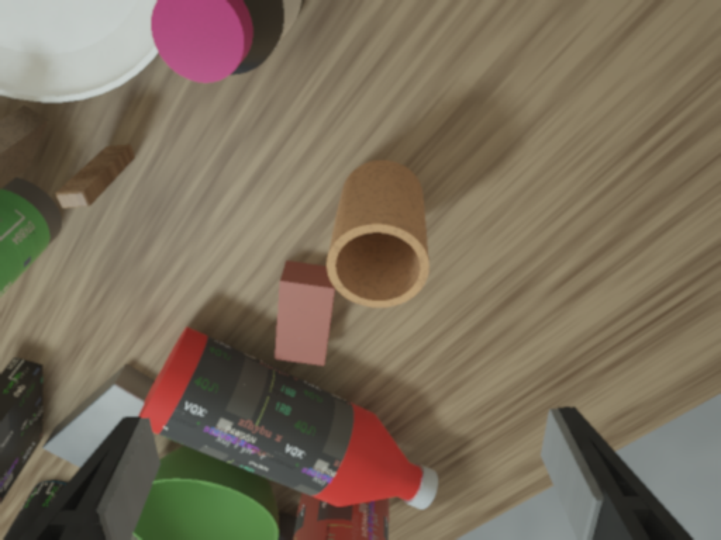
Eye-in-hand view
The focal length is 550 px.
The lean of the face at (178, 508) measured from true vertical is 31°.
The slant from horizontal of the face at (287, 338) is 0°.
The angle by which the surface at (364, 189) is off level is 89°.
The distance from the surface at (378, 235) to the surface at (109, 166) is 148 millimetres.
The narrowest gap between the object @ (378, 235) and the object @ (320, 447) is 117 millimetres.
